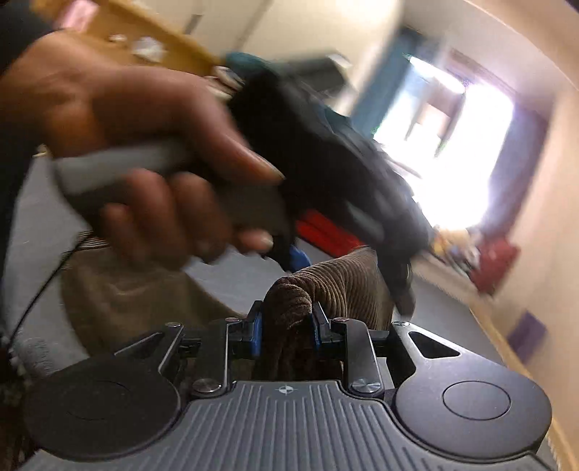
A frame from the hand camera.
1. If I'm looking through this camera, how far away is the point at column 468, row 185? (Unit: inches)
81
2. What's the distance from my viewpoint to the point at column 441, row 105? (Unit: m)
2.04
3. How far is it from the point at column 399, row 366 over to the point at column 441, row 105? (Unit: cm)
279
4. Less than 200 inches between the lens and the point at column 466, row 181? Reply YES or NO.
YES
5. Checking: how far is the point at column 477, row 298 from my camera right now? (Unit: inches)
60
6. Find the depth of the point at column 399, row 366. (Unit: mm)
73
